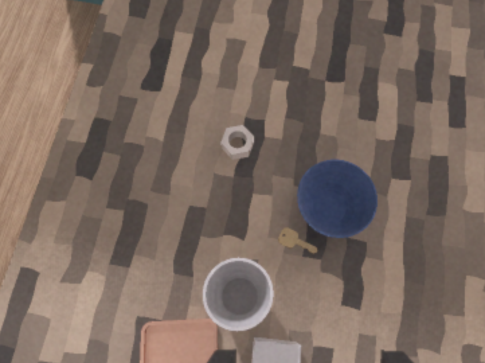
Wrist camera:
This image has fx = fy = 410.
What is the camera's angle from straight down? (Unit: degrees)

17°

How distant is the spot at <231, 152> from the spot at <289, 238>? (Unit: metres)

0.13 m

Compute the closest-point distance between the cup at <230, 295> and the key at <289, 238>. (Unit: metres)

0.06 m

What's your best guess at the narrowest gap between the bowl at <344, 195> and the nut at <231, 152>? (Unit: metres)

0.08 m

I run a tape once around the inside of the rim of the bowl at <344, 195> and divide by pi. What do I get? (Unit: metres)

0.09 m

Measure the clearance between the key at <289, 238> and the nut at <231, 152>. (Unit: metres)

0.11 m

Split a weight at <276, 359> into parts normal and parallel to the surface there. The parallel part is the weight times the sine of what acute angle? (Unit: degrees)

0°

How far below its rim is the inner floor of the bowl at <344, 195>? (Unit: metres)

0.05 m

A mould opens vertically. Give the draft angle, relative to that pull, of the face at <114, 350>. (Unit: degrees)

90°

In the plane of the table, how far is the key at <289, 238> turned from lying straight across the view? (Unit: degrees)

26°

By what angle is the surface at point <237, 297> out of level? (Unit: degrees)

0°

